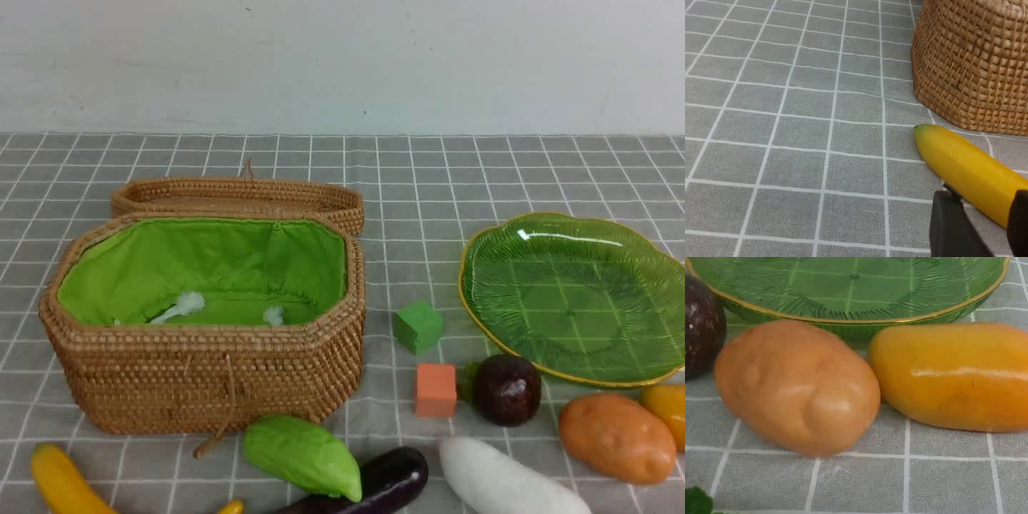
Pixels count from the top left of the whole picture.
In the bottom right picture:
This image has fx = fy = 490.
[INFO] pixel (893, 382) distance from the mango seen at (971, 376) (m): 0.043
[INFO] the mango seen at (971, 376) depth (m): 0.259
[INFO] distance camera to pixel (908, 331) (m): 0.289
